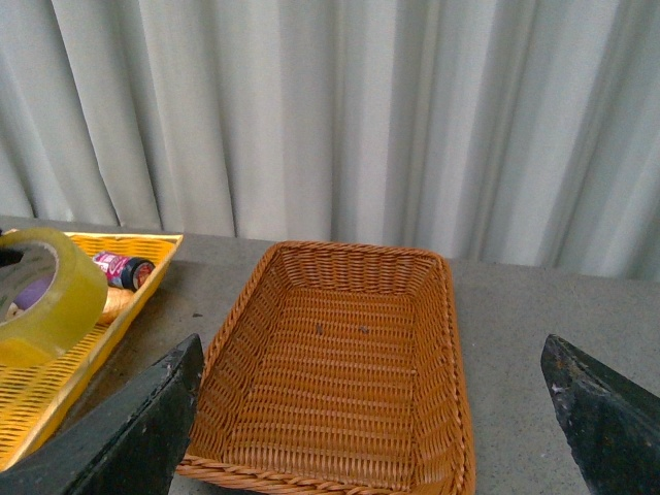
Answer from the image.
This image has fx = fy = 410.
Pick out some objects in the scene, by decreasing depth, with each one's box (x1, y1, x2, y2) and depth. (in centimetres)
gray curtain: [0, 0, 660, 280], 60.9 cm
orange brown food item: [98, 287, 134, 325], 51.3 cm
brown wicker basket: [177, 242, 475, 495], 44.9 cm
yellow plastic crate: [0, 233, 184, 471], 42.2 cm

